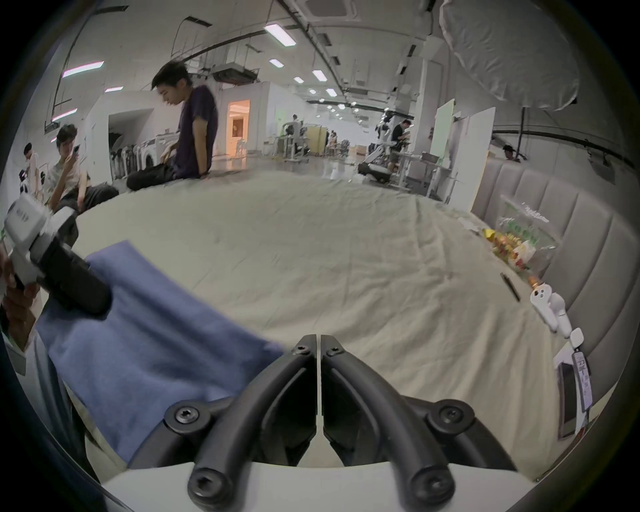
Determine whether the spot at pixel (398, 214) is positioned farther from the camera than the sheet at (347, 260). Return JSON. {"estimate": true}
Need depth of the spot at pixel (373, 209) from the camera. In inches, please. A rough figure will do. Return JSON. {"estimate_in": 22}
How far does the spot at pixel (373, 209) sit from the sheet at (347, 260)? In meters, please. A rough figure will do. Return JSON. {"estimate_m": 0.31}
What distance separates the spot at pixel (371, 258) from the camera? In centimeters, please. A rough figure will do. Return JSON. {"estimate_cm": 34}
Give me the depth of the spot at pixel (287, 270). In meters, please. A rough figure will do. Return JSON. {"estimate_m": 0.28}
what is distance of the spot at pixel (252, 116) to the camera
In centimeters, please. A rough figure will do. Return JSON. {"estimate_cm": 529}
